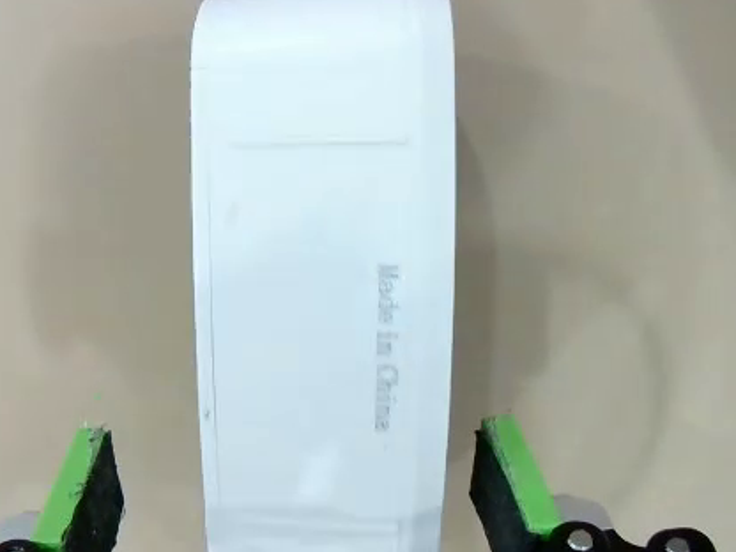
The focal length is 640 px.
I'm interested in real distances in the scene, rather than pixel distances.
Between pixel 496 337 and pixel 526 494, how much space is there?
7.3 centimetres

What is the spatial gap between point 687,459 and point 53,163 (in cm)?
22.3

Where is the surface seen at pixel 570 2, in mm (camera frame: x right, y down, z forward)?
(60, -78, 168)

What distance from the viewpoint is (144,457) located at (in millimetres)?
193

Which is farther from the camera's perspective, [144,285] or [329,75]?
[144,285]

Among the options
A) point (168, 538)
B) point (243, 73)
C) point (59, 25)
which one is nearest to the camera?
point (243, 73)

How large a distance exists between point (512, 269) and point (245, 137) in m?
0.099

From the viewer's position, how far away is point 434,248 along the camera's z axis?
4.33 inches

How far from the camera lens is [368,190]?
108 mm

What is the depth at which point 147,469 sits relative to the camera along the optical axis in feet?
0.634

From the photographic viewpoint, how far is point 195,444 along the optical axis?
0.627 ft

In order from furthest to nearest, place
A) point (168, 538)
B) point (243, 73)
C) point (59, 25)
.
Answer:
point (168, 538) > point (59, 25) > point (243, 73)

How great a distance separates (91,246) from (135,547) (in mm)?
105

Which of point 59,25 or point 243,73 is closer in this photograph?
point 243,73

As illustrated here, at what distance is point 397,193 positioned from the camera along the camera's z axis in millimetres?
108

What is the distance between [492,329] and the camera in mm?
183

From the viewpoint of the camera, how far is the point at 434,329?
0.369 ft

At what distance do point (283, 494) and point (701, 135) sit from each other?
0.153 m

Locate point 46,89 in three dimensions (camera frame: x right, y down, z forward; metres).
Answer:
(-0.099, -0.058, 0.176)

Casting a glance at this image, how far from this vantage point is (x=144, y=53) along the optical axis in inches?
6.85

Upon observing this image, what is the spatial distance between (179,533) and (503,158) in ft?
0.514

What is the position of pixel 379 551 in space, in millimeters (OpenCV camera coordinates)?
(3, 55, 120)
